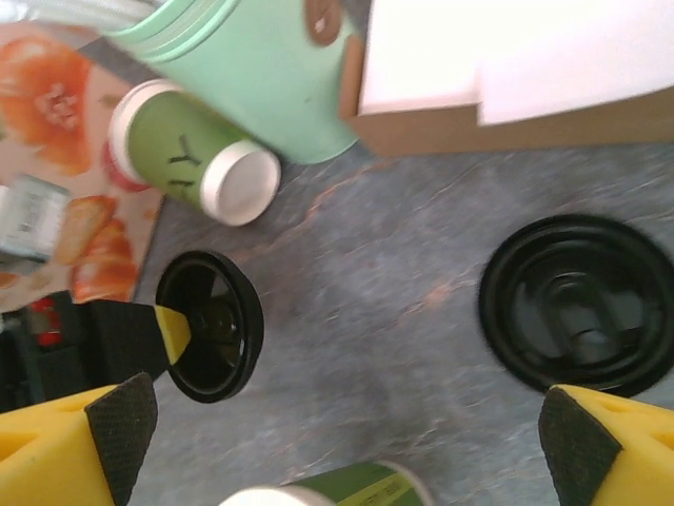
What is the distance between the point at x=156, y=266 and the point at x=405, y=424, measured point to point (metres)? Roughly 0.266 metres
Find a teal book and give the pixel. Not visible
